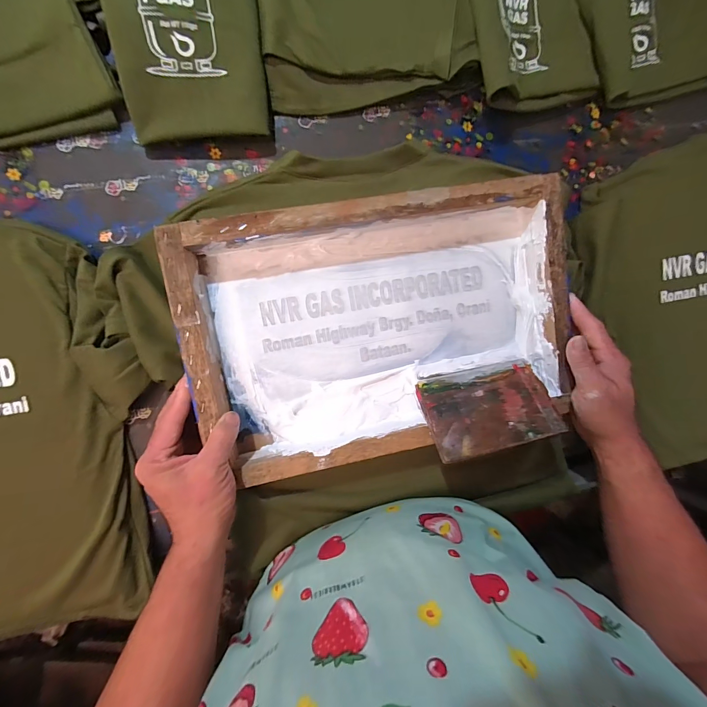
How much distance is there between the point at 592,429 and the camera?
0.381 metres

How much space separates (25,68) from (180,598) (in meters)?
0.538

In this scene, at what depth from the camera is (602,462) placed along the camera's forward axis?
0.389 metres

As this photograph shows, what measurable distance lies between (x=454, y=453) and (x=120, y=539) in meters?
0.382

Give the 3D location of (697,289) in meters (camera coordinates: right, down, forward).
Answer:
(0.471, -0.088, 0.474)

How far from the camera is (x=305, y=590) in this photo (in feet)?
1.047

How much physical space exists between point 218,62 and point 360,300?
284 mm

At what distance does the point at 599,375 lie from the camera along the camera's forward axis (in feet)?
1.227

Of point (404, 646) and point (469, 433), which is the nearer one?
point (404, 646)

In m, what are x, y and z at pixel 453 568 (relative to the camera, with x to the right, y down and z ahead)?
(0.087, 0.187, 0.301)

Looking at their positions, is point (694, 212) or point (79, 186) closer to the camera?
point (79, 186)

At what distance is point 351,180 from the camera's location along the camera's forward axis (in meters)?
0.397

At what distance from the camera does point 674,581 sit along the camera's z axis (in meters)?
0.333

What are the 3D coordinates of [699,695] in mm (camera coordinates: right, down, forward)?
(214, 211, 214)

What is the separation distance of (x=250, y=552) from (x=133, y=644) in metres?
0.129

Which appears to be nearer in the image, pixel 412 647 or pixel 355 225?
pixel 412 647

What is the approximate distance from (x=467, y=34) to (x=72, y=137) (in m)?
0.448

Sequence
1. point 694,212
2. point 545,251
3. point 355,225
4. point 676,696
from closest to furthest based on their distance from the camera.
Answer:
point 676,696, point 355,225, point 545,251, point 694,212

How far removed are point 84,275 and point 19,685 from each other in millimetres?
1773

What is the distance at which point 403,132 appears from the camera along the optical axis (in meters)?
0.420

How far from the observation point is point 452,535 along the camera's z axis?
0.349 metres

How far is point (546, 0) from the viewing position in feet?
1.354

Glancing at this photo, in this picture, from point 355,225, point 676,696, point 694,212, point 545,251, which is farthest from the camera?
point 694,212
